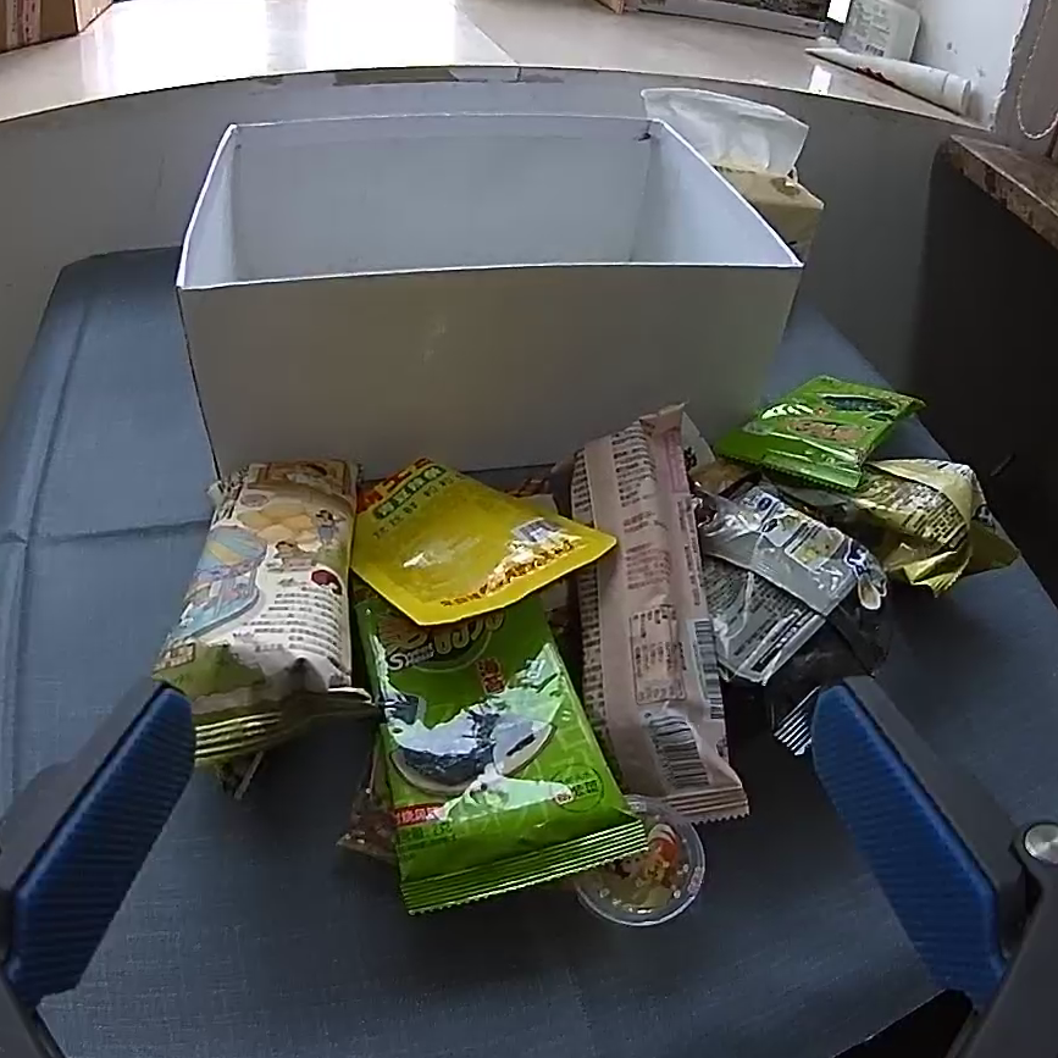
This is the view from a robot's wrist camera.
[INFO] the green seaweed pack seen at (507, 797) physical width (centimeters): 7.0
[INFO] the small jelly cup camera range (centimeters): 21.7
[INFO] depth to the yellow pouch seen at (452, 549) (centimeters): 30.1
[INFO] the green seaweed pack seen at (507, 797) distance to camera (centimeters): 22.7
